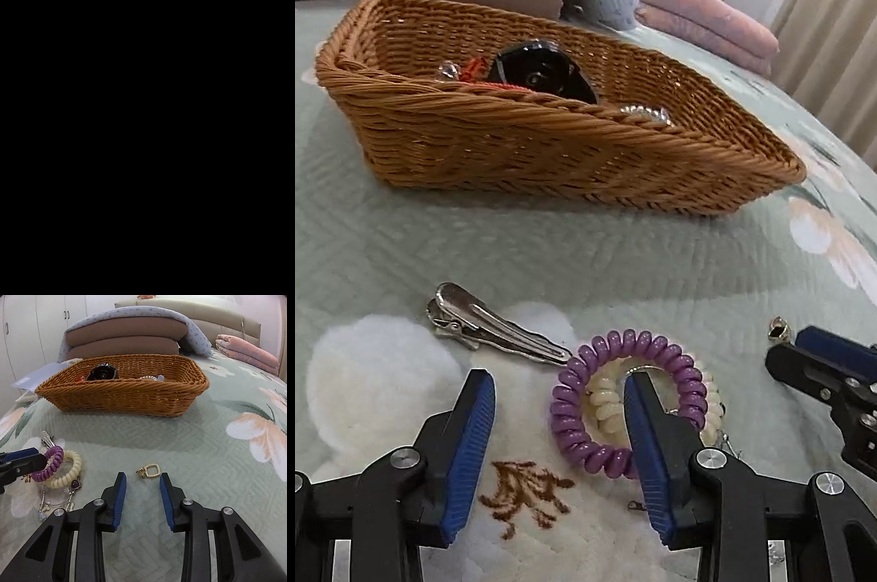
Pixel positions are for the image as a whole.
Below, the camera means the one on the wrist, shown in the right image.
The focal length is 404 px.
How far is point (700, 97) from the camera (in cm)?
30.6
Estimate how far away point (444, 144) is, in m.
0.150
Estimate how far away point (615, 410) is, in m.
0.126
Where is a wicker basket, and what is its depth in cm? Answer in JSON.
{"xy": [506, 144], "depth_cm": 16.1}
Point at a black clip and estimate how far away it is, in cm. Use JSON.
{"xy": [539, 72], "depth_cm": 21.5}
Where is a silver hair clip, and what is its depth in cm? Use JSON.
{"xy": [493, 330], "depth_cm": 13.9}
